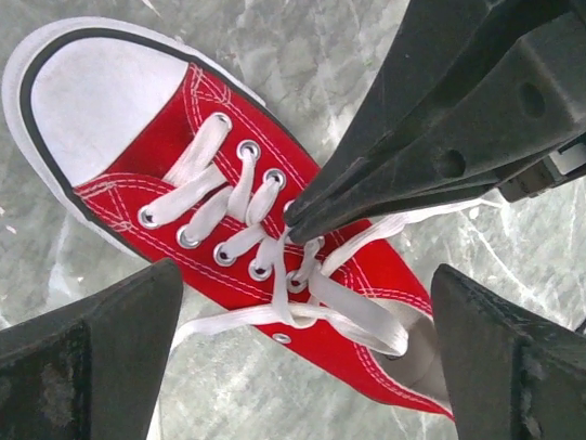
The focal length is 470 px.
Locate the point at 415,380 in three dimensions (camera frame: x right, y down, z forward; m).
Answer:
(0.056, 0.074, 0.212)

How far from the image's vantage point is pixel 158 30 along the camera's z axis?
0.220 metres

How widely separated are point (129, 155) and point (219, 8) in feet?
0.313

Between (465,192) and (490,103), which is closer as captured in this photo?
(490,103)

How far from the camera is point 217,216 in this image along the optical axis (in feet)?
0.636

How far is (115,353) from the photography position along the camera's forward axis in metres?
0.106

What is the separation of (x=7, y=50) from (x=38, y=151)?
62mm

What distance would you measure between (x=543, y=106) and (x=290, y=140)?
5.10 inches

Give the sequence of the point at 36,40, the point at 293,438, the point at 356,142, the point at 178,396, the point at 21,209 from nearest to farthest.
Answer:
the point at 356,142 → the point at 36,40 → the point at 21,209 → the point at 178,396 → the point at 293,438

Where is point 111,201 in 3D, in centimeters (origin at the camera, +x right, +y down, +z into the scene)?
(-6.8, -0.7, 18.1)

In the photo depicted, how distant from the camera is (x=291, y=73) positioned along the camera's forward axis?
0.243 metres

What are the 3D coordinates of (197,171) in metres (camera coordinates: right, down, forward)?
(-0.038, -0.019, 0.190)

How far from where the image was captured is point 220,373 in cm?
24.7

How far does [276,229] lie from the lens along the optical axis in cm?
20.0

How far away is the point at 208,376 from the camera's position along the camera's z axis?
24.5 cm

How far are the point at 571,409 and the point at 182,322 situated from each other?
0.199 meters

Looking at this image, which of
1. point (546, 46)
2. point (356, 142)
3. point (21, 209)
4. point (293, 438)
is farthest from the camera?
point (293, 438)

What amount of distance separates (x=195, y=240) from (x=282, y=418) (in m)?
0.130

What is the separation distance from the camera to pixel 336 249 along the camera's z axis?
0.198 metres

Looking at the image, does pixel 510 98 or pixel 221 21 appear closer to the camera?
pixel 510 98

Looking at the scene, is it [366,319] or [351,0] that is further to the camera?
[351,0]

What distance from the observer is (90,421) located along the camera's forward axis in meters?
0.096

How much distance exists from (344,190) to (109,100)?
0.093 m
